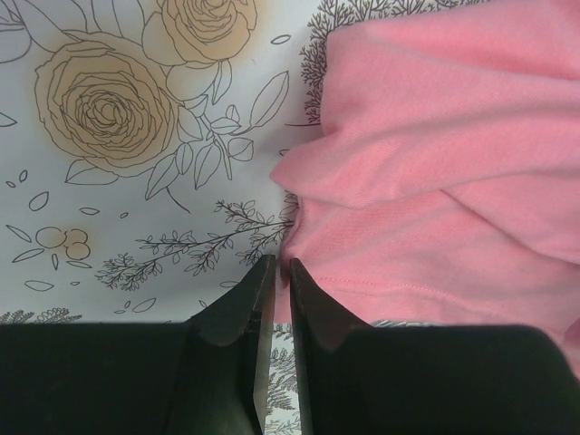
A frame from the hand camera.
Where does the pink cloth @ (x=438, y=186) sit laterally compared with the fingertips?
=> Approximately 57 millimetres to the right.
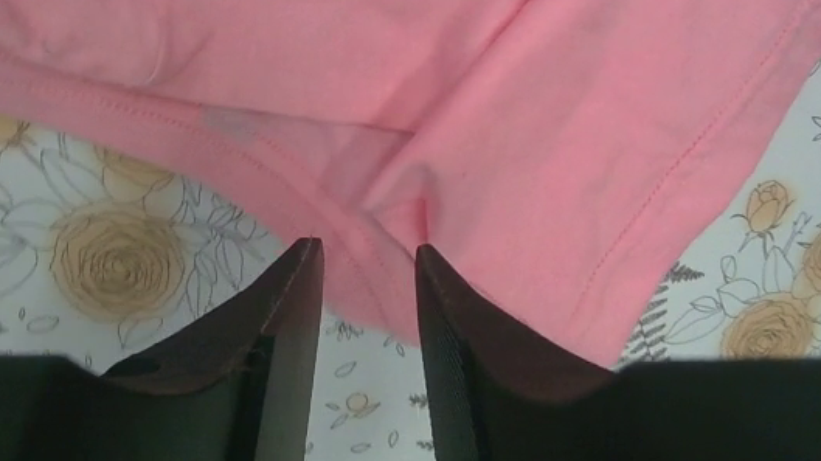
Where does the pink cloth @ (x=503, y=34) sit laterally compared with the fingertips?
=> Approximately 39 millimetres to the right.
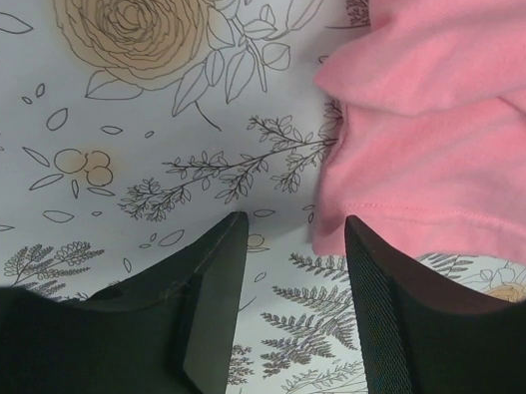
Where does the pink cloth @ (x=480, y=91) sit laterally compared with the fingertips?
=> Approximately 58 millimetres to the right.
